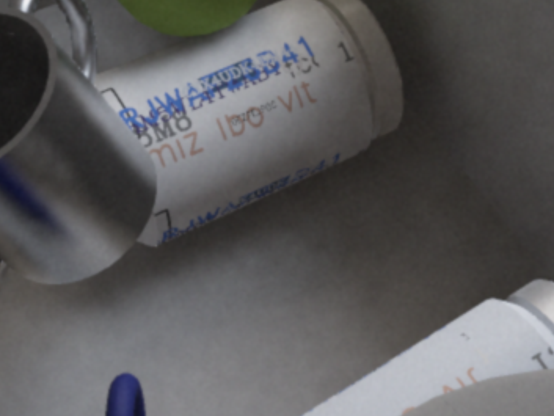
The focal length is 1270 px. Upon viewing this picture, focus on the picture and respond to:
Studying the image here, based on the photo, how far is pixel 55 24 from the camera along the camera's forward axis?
2.164 feet

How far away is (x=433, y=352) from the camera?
1.342ft

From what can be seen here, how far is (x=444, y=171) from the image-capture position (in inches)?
23.76

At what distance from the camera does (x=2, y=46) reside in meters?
0.474

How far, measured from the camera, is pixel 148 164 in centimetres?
49.9

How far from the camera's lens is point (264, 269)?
573 millimetres

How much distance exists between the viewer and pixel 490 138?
1.851ft

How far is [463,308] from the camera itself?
0.561 meters
